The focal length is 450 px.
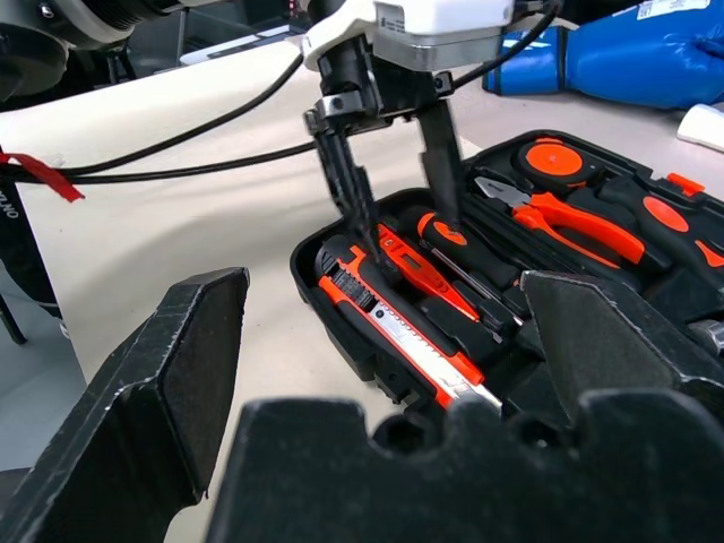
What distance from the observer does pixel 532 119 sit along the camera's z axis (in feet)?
1.530

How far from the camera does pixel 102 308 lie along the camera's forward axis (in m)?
0.305

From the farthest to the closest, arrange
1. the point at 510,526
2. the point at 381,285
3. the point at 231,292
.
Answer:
the point at 381,285, the point at 231,292, the point at 510,526

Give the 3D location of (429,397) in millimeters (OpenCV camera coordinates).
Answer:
(37, 66, 231)

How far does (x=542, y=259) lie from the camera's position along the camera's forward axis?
28.7 centimetres

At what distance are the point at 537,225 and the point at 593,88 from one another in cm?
25.8

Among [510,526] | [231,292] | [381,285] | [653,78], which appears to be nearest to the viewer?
[510,526]

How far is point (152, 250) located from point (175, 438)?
31.4 centimetres

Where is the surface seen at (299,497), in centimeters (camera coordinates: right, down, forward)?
(-0.5, 2.1, 4.1)

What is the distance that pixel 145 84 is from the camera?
0.577m

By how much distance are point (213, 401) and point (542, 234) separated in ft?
0.906

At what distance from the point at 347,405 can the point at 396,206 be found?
0.975ft

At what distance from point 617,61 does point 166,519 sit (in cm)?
53.7

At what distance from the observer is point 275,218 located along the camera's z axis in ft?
1.185

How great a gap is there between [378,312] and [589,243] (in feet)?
0.512

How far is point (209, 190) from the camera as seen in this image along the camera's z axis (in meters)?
0.390

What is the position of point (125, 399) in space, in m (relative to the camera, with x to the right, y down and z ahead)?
(-0.029, 0.016, 0.056)

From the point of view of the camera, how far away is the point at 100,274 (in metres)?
0.328

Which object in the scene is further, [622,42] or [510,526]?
[622,42]

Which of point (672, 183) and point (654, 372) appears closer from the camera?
point (654, 372)

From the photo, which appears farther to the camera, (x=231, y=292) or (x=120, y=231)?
(x=120, y=231)

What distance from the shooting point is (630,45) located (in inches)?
17.23

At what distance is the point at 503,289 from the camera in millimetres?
282
